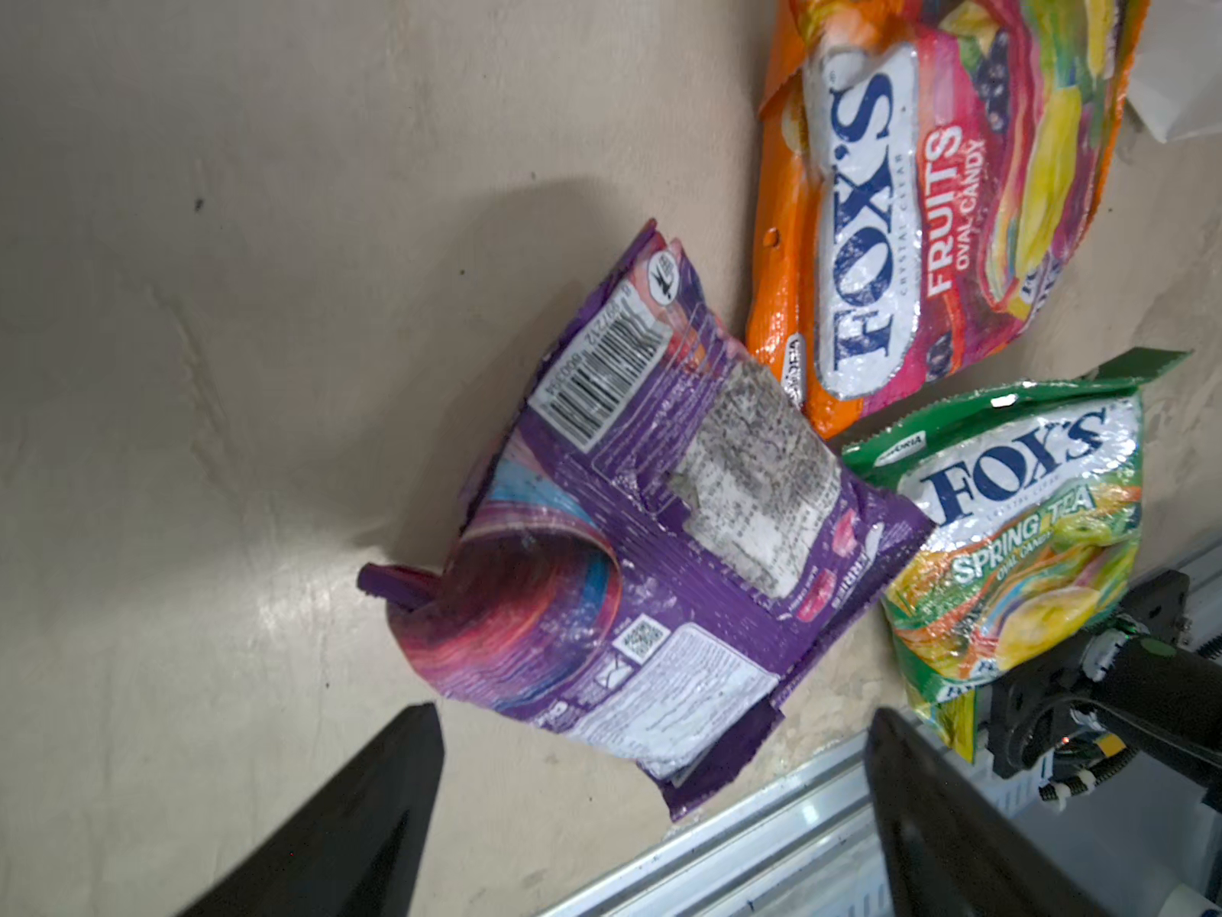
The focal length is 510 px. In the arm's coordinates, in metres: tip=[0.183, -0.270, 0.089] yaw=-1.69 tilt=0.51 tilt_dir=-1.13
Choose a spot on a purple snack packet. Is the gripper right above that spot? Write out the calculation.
Purple snack packet: at (675, 549)
Spot straight below the gripper: (589, 629)
Error right in the image ≈ 0.023 m
Error up in the image ≈ 0.017 m
Image right, in the arm's axes = (cos(yaw), sin(yaw)) = (cos(-1.69), sin(-1.69)) = (-0.119, -0.993)
Image up, in the arm's axes = (-sin(yaw), cos(yaw)) = (0.993, -0.119)
Move = error right * image right + error up * image up = 0.023 * (-0.119, -0.993) + 0.017 * (0.993, -0.119) = (0.014, -0.025) m
Target = tip + move = (0.183, -0.270) + (0.014, -0.025) = (0.197, -0.295) m
Length of the move = sqrt(0.014^2 + (-0.025)^2) = 0.029 m
Lined up (within 0.02 m)? 0.029 >= 0.02, so no
